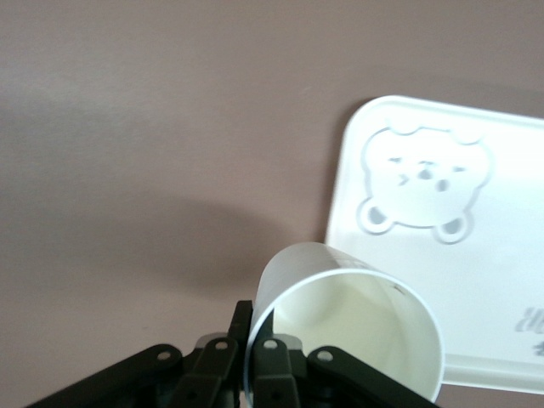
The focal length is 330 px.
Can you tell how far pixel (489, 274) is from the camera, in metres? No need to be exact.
Approximately 0.27m

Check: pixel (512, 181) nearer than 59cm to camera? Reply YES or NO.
YES

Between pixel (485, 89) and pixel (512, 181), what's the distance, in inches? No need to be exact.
Approximately 3in

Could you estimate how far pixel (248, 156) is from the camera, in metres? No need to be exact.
Approximately 0.25m

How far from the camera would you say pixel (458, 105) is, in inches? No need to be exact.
Approximately 10in

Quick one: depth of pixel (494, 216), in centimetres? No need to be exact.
Approximately 26cm

